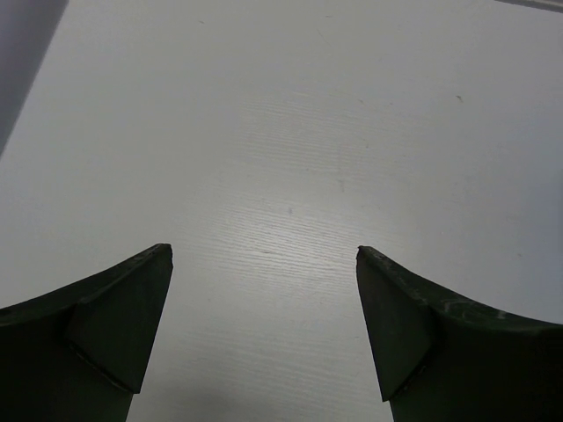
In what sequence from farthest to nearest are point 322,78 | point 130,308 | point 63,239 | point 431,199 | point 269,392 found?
point 322,78
point 431,199
point 63,239
point 269,392
point 130,308

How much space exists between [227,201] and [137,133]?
5.20 inches

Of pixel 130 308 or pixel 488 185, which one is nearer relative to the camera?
pixel 130 308

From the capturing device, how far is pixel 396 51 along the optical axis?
0.44 metres

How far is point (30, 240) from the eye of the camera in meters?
0.35

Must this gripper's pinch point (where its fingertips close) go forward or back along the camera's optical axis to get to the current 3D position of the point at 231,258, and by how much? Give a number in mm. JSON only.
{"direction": "forward", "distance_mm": 208}

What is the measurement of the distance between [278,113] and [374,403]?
0.32m

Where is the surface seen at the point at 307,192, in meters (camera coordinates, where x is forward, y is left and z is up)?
(0.382, -0.036, 0.025)

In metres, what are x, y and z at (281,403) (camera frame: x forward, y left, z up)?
(0.323, -0.006, -0.178)

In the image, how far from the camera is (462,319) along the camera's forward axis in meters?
0.07

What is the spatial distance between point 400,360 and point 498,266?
0.34m

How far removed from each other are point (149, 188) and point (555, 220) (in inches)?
18.00

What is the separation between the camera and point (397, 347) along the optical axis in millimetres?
100

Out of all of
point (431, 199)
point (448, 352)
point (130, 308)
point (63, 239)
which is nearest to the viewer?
point (448, 352)

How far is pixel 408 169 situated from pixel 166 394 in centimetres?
34.5

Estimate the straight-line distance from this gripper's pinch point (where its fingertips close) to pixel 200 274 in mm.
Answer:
218

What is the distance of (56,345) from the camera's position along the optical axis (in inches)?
2.90

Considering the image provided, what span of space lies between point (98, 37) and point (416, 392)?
500 mm

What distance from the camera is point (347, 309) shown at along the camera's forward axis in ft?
1.15

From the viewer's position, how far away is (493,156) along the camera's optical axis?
0.41 m

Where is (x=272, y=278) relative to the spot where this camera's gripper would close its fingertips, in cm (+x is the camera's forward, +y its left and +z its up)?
(20.5, -0.3, -4.9)

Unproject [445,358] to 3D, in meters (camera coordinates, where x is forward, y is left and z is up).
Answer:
(0.072, -0.036, -0.030)

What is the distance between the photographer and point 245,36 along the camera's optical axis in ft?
1.43

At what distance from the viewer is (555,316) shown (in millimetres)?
360

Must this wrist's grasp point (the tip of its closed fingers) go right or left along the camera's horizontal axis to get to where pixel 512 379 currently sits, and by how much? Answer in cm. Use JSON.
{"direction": "right", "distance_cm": 4.4}

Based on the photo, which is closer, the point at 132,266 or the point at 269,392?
the point at 132,266

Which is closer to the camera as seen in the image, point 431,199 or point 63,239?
point 63,239
